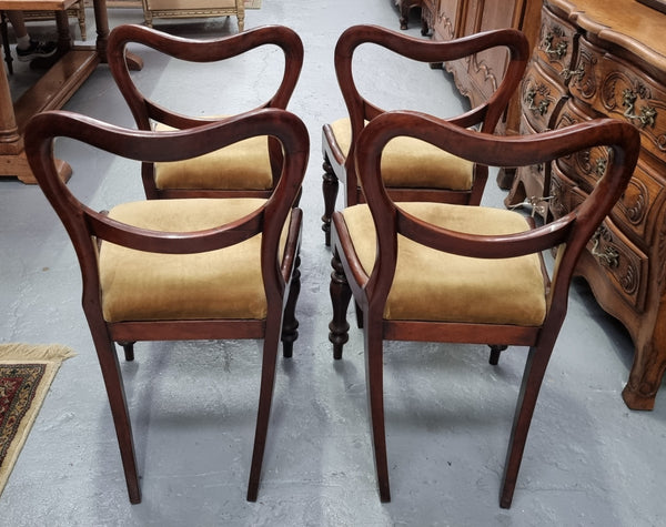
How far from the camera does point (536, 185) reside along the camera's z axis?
262 centimetres

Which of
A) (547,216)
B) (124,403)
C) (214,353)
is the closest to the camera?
(124,403)

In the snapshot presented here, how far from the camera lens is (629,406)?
1920 millimetres

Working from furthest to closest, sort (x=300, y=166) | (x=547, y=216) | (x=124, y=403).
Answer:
(x=547, y=216), (x=124, y=403), (x=300, y=166)

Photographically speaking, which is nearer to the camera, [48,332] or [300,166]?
[300,166]

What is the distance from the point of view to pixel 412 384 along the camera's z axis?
6.42 ft

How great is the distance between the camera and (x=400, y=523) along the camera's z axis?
5.10ft

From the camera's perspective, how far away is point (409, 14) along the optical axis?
19.1ft

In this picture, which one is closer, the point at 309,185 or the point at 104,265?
the point at 104,265

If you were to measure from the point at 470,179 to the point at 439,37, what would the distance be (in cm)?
286

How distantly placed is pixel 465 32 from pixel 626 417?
2.73 meters

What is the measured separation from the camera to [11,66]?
430 cm

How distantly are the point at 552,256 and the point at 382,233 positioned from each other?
1476 millimetres

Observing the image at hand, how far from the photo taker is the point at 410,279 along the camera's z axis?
1452 mm

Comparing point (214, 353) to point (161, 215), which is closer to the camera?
point (161, 215)

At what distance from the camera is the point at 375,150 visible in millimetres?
1198

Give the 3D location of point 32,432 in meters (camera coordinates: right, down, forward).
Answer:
(-0.79, 0.44, 1.78)

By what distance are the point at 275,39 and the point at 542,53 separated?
1218mm

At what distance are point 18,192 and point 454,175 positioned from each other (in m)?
1.99

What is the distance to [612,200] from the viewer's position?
1253 mm

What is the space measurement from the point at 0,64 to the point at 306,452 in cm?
225

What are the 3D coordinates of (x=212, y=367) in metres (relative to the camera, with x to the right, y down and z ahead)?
(-0.36, 0.31, 2.00)

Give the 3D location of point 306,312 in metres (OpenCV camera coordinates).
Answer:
(-0.09, 0.16, 2.27)
